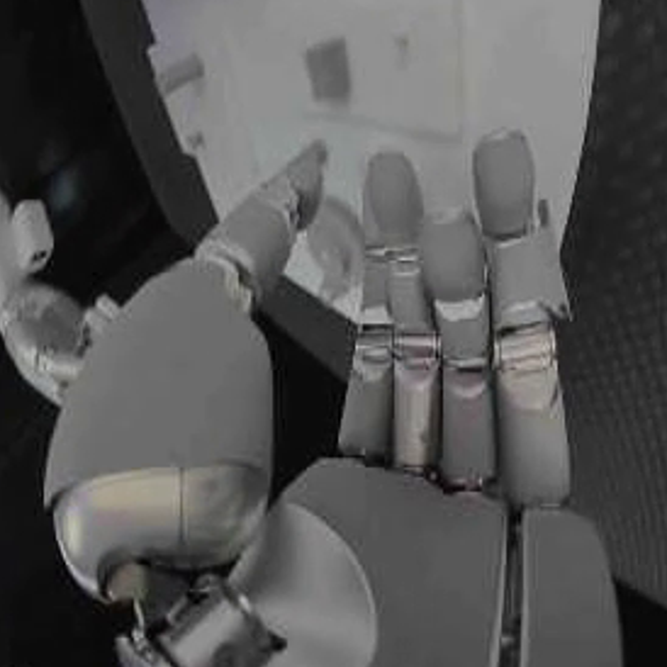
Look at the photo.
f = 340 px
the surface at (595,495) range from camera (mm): 213
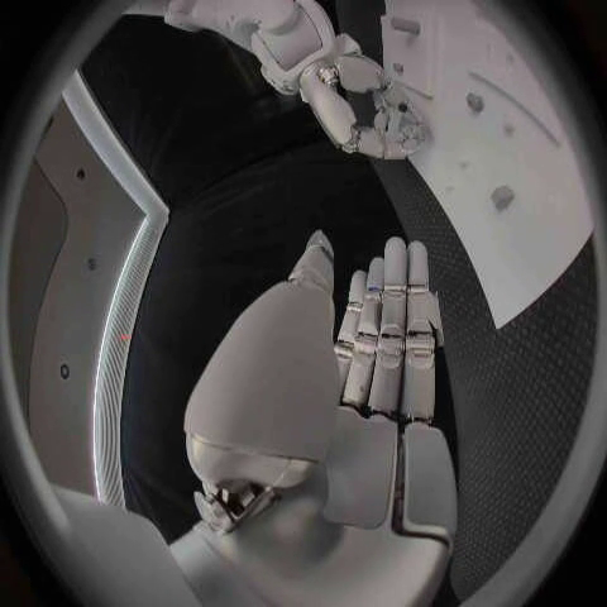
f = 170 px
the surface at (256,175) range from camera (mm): 1157
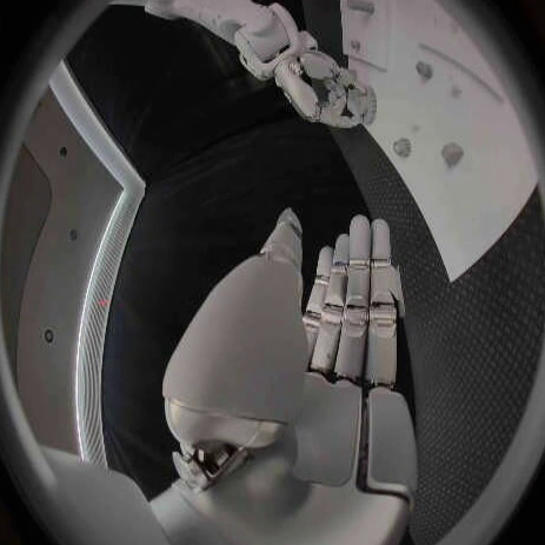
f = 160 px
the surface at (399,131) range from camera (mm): 157
